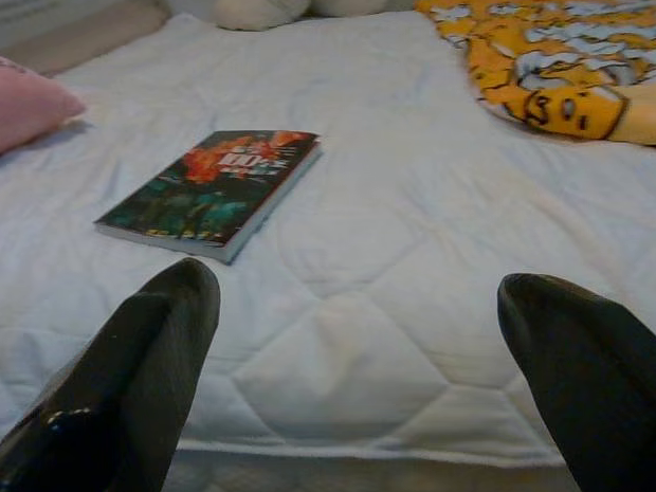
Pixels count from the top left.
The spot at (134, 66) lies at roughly 85.4 centimeters from the camera.
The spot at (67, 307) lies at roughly 32.0 centimeters from the camera.
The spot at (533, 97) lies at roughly 49.2 centimeters from the camera.
